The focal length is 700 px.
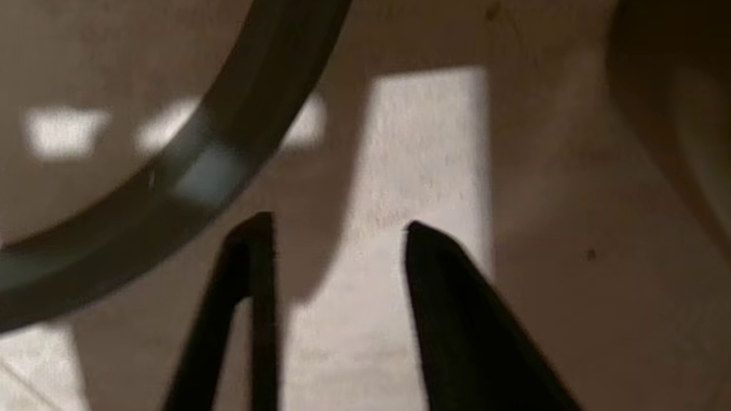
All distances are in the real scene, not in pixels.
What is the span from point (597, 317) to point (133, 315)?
0.20 metres

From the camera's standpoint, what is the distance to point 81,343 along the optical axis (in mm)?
227

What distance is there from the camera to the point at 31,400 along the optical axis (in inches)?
9.51

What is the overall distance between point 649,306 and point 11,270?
0.836 feet

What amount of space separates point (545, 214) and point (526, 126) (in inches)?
1.71

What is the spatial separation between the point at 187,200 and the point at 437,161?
7.8 cm

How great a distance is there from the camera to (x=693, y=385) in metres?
0.38

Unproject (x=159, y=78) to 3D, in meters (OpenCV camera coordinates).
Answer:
(-0.049, -0.030, 0.164)

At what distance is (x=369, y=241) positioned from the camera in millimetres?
232

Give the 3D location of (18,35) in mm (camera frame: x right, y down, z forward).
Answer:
(-75, -37, 146)

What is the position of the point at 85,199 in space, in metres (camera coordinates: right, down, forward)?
(-0.076, -0.002, 0.182)

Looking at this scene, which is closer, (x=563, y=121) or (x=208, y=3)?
(x=208, y=3)

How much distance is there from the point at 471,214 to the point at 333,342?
2.93 inches

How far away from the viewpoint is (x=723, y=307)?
0.33 metres

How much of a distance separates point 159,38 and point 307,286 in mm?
107

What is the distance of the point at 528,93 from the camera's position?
20.7 cm

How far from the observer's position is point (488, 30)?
18.8 cm

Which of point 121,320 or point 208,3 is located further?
point 121,320

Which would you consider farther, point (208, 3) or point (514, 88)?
point (514, 88)

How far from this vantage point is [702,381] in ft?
1.24

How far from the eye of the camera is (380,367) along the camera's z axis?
0.940ft
